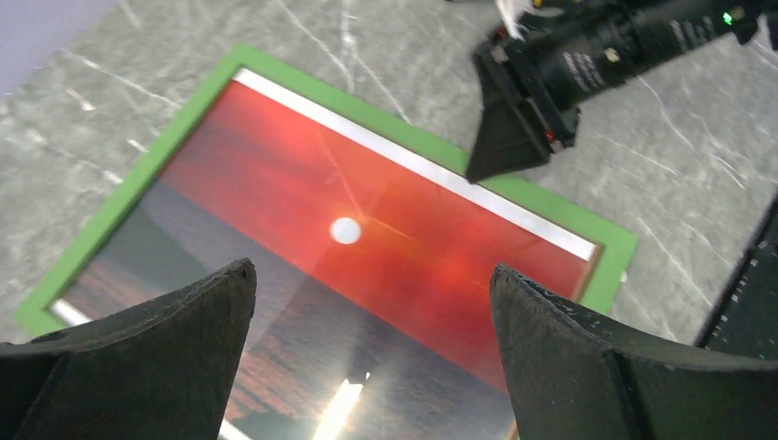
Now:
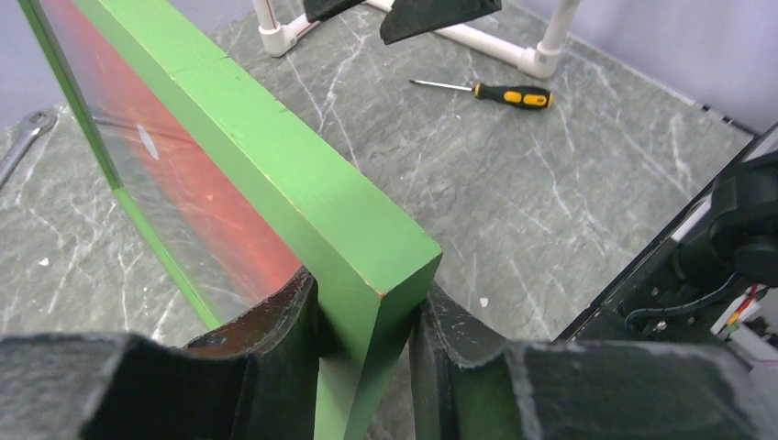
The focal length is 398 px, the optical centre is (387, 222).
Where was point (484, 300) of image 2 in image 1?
[622, 274]
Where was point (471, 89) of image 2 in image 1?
out of view
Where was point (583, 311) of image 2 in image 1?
[738, 262]
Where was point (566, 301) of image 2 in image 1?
[715, 254]
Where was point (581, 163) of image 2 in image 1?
[686, 73]
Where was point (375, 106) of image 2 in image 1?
[411, 44]
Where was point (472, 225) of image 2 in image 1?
[580, 183]
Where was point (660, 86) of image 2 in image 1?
out of view
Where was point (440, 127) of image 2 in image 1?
hidden
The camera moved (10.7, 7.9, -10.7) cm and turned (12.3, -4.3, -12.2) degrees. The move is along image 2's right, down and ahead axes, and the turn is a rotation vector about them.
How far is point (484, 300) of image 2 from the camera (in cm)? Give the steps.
In image 1: (622, 274)
Lens distortion: small
Corrected for the turn = (622, 274) rotated by (-12.3, 4.3, 12.2) degrees = (654, 429)
Parallax in x = 654 − 484 = 170 px
Pixels from centre = 654 − 387 = 267 px
Depth = (focal length × move right − pixels from centre × move ahead) ÷ parallax = (398 × 10.7 − 267 × (-10.7)) ÷ 170 = (4258.6 − (-2856.9)) ÷ 170 = 7115.5 ÷ 170 = 41.9 cm
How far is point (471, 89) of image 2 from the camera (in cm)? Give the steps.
In image 1: out of view, so can't triangulate
Depth ≈ 57.1 cm
